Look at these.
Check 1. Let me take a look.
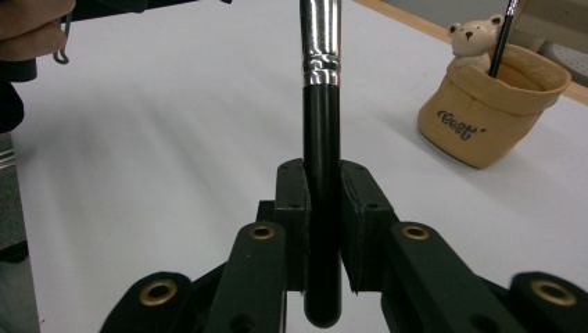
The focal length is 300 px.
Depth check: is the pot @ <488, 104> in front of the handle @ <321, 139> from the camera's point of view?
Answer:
No.
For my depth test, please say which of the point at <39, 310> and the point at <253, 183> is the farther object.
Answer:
point at <253, 183>
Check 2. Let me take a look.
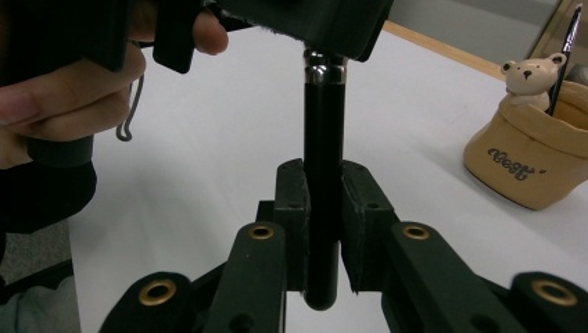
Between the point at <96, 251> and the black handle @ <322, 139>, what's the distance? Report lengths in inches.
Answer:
7.9
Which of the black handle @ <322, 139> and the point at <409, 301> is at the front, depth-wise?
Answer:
point at <409, 301>
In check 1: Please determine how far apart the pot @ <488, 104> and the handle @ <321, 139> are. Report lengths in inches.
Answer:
7.7
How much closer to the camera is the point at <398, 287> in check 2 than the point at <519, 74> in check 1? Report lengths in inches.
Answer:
7.1
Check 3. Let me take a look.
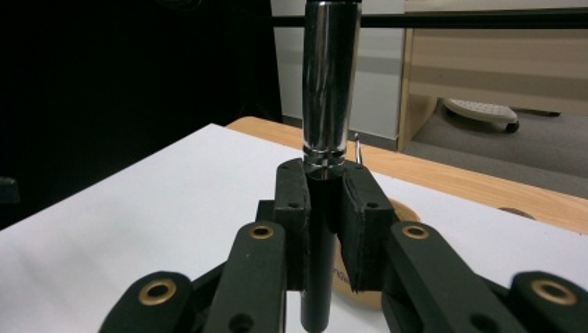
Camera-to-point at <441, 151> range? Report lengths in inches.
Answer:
62.0
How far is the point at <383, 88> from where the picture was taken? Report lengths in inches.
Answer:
57.3
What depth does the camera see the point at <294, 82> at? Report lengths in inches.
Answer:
68.1
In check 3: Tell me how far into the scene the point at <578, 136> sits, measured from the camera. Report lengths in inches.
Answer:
60.9
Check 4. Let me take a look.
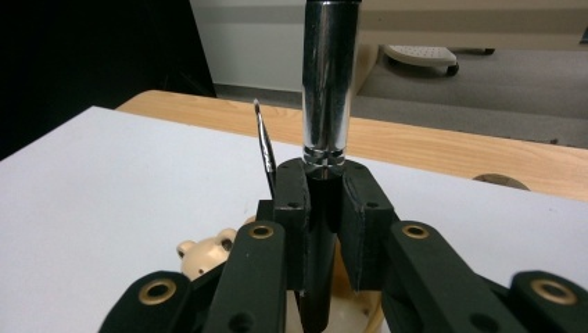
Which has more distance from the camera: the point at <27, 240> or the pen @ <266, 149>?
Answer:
point at <27, 240>
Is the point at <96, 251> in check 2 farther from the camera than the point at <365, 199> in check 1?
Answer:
Yes.
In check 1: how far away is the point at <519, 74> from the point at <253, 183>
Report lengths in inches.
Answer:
9.3
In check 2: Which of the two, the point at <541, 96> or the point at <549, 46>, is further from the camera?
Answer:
point at <549, 46>
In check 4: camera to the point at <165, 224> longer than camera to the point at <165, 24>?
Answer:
No.
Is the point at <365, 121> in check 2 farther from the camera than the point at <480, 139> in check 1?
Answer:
Yes.
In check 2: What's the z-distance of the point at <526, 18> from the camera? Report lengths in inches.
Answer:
46.0
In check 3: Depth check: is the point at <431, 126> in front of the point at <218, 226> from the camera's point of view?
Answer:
No.
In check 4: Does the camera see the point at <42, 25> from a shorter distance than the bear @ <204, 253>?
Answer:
No.
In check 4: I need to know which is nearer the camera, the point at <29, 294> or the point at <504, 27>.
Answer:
point at <29, 294>
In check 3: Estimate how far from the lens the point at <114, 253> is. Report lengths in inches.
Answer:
14.1
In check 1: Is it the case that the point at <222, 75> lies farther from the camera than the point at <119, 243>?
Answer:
Yes.
